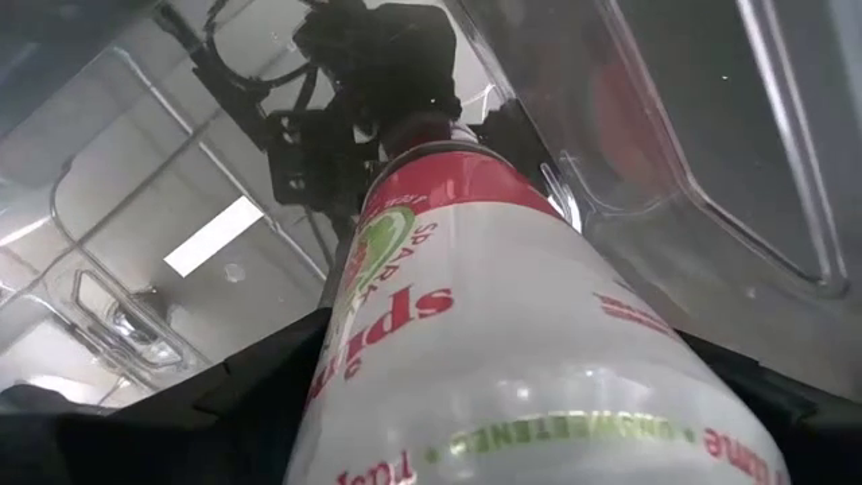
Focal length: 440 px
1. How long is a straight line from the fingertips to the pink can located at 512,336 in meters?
Close to 0.056 m.
